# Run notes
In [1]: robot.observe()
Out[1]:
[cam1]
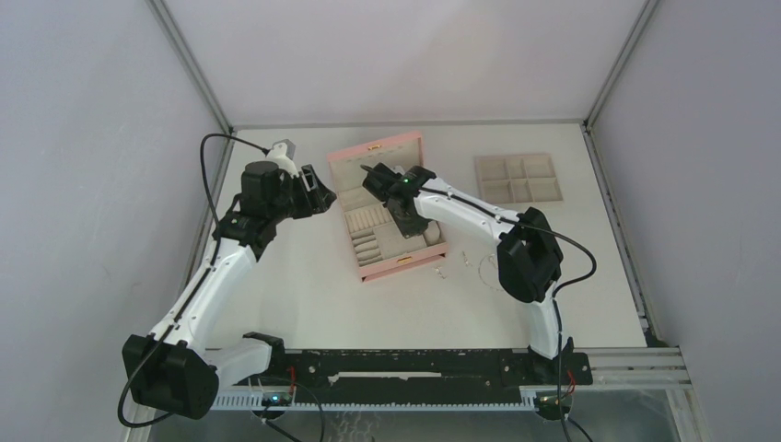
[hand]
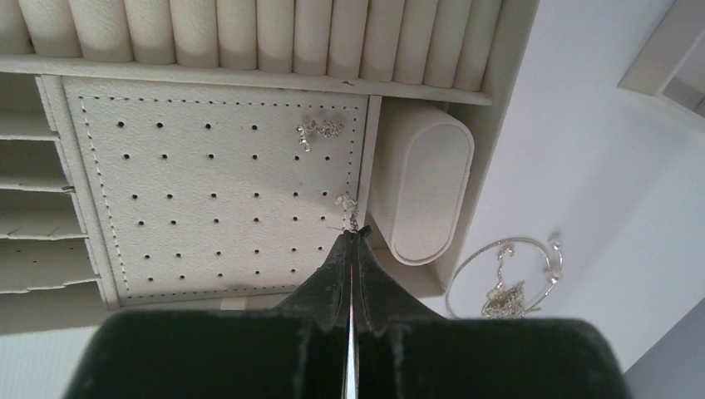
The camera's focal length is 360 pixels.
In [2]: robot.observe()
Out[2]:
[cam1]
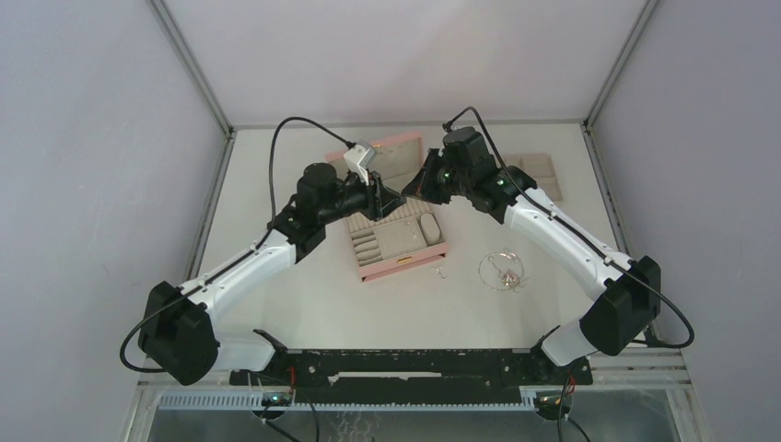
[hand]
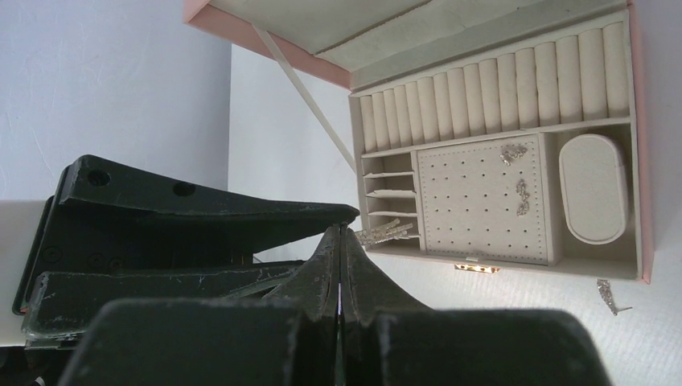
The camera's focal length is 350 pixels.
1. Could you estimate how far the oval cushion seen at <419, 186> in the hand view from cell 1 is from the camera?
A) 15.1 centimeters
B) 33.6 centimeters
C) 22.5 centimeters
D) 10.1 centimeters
A
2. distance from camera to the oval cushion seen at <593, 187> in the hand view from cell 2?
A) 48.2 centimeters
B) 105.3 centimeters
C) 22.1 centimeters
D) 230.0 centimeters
C
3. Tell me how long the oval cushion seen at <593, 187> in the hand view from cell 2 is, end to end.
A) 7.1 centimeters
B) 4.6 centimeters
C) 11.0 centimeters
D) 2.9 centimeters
A
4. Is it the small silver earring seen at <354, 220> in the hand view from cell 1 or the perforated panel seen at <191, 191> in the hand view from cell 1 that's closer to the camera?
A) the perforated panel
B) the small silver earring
A
